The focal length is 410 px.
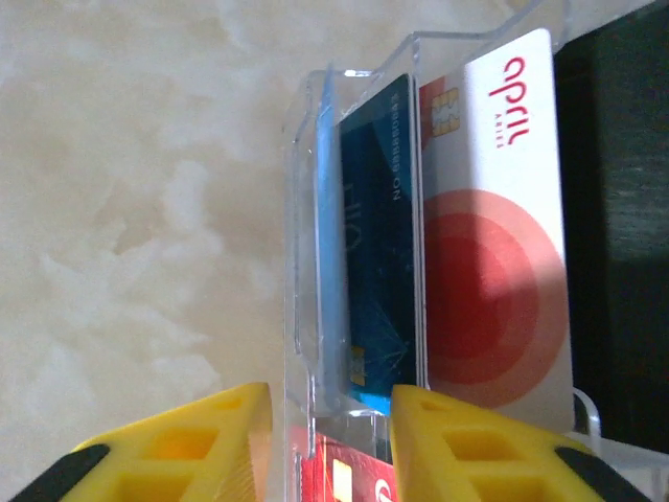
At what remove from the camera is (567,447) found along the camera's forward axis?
6.3 cm

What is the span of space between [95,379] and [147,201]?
6.1 centimetres

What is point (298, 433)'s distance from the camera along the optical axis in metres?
0.139

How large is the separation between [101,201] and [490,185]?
124 mm

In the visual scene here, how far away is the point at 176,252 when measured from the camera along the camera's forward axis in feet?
0.463

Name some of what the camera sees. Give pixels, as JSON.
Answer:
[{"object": "cards", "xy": [382, 230]}]

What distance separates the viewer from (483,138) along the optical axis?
8.0cm

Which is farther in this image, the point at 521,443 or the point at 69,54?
the point at 69,54

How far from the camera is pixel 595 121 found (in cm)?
7.0

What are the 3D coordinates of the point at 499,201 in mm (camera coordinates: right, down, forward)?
(33, -10, 78)

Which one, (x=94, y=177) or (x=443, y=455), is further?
(x=94, y=177)

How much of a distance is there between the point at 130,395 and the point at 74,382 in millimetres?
18

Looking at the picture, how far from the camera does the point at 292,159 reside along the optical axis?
0.490 feet

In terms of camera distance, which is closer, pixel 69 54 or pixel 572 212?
pixel 572 212

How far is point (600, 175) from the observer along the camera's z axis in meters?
0.068

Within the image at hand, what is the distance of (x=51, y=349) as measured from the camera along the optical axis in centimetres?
13.3

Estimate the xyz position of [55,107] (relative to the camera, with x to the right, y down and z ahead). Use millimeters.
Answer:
(-93, -51, 140)

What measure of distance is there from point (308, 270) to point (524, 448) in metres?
0.093
